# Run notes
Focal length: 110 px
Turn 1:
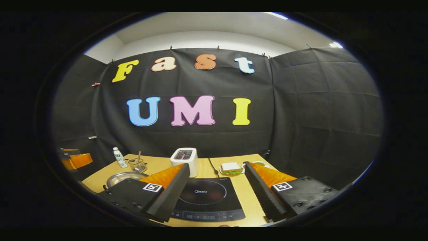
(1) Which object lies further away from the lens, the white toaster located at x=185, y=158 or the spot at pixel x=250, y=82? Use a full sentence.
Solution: Looking at the white toaster located at x=185, y=158 and the spot at pixel x=250, y=82, the one further back is the spot at pixel x=250, y=82.
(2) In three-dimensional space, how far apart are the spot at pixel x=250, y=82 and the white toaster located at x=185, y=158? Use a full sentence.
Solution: In the real scene, the spot at pixel x=250, y=82 and the white toaster located at x=185, y=158 are separated by 32.3 inches, point to point.
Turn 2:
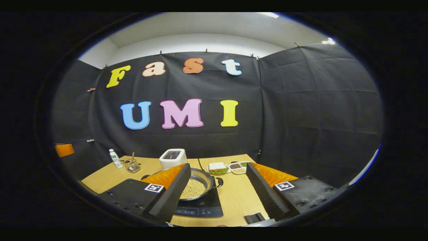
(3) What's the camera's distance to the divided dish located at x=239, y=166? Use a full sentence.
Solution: The camera sees the divided dish located at x=239, y=166 at a depth of 23.1 inches.
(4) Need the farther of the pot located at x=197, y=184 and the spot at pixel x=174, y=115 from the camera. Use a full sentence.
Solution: Of the pot located at x=197, y=184 and the spot at pixel x=174, y=115, the one with the larger depth is the spot at pixel x=174, y=115.
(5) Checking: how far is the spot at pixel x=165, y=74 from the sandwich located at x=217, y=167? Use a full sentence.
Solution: The segment joining the spot at pixel x=165, y=74 and the sandwich located at x=217, y=167 has a length of 36.4 inches.
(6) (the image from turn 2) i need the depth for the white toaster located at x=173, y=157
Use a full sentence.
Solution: The distance from the camera to the white toaster located at x=173, y=157 is 20.9 inches.
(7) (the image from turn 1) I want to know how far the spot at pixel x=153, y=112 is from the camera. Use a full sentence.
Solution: From the lens, the spot at pixel x=153, y=112 is about 30.3 inches away.
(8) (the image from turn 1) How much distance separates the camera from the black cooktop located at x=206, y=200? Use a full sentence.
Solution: The camera's distance to the black cooktop located at x=206, y=200 comes out to 10.5 inches.
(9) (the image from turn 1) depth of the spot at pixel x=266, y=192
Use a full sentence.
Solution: The estimated depth of the spot at pixel x=266, y=192 from the camera is 2.3 inches.
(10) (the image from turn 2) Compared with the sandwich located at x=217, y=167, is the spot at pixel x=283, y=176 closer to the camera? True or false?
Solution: True.
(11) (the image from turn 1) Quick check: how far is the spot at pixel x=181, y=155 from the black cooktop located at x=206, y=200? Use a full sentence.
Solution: Going straight from the spot at pixel x=181, y=155 to the black cooktop located at x=206, y=200 covers 12.7 inches.
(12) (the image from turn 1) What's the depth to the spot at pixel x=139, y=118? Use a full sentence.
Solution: Judging by eye, the spot at pixel x=139, y=118 is 29.7 inches from the camera.
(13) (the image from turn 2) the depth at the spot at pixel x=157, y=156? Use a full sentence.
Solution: Judging by eye, the spot at pixel x=157, y=156 is 31.9 inches from the camera.
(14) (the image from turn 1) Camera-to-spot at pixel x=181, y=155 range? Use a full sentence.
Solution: The camera's distance to the spot at pixel x=181, y=155 comes out to 21.0 inches.
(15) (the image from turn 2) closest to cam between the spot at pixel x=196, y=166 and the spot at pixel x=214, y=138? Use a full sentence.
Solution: Comparing the spot at pixel x=196, y=166 with the spot at pixel x=214, y=138, the nearer to the camera is the spot at pixel x=196, y=166.
